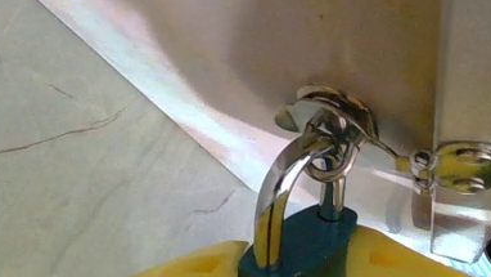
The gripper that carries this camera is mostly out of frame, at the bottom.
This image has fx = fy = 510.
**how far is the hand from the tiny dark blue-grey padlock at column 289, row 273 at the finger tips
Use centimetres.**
1.6 centimetres

